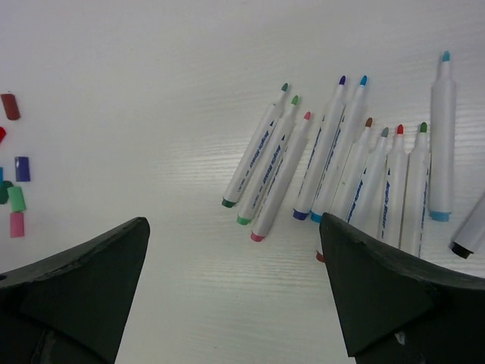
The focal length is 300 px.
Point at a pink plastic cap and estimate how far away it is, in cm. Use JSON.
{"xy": [17, 231], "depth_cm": 36.2}
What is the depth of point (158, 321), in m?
0.294
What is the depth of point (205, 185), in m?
0.269
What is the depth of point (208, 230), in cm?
27.0
